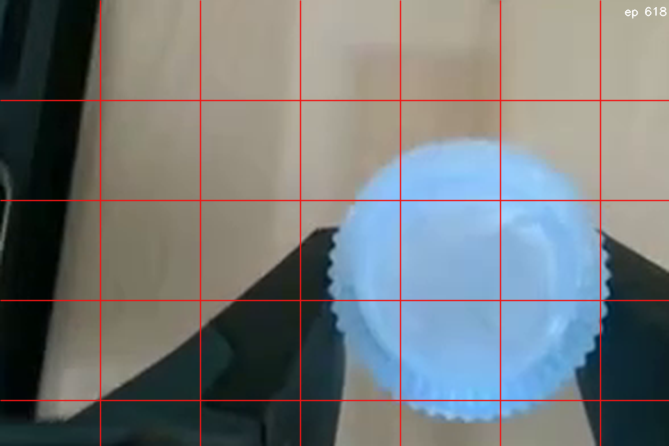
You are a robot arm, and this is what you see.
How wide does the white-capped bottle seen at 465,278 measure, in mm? 32
